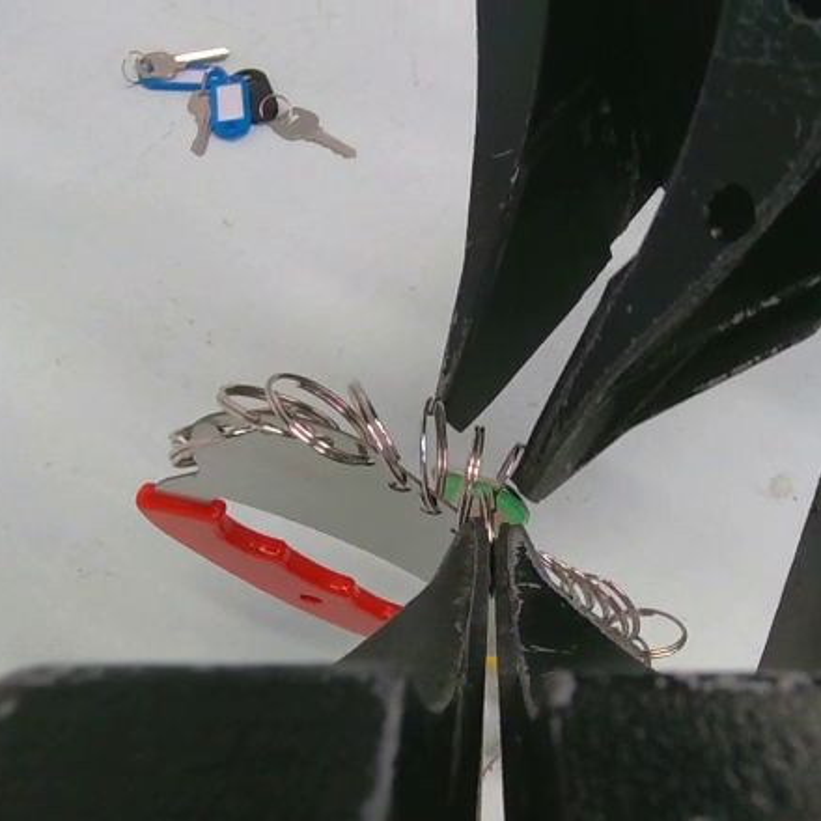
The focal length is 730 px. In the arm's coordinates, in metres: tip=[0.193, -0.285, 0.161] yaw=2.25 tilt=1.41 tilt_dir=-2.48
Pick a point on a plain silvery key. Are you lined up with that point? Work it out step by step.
Plain silvery key: at (155, 64)
Where the gripper would land if it went straight down: (463, 697)
Offset right in the picture ~ -0.190 m
Offset up in the picture ~ 0.352 m
Picture right, in the arm's axes = (cos(yaw), sin(yaw)) = (cos(2.25), sin(2.25)) = (-0.628, 0.778)
Picture up, in the arm's axes = (-sin(yaw), cos(yaw)) = (-0.778, -0.628)
Move = offset right * picture right + offset up * picture up = -0.190 * (-0.628, 0.778) + 0.352 * (-0.778, -0.628) = (-0.155, -0.369) m
New position = tip + move = (0.193, -0.285) + (-0.155, -0.369) = (0.038, -0.654) m
Length of the move = sqrt((-0.155)**2 + (-0.369)**2) = 0.400 m
Lined up (within 0.02 m)? 0.400 >= 0.02, so no
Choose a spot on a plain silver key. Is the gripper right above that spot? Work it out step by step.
Plain silver key: at (297, 122)
Where the gripper would land if it went straight down: (463, 697)
Offset right in the picture ~ -0.103 m
Offset up in the picture ~ 0.316 m
Picture right, in the arm's axes = (cos(yaw), sin(yaw)) = (cos(2.25), sin(2.25)) = (-0.628, 0.778)
Picture up, in the arm's axes = (-sin(yaw), cos(yaw)) = (-0.778, -0.628)
Move = offset right * picture right + offset up * picture up = -0.103 * (-0.628, 0.778) + 0.316 * (-0.778, -0.628) = (-0.181, -0.279) m
New position = tip + move = (0.193, -0.285) + (-0.181, -0.279) = (0.012, -0.564) m
Length of the move = sqrt((-0.181)**2 + (-0.279)**2) = 0.333 m
Lined up (within 0.02 m)? 0.333 >= 0.02, so no
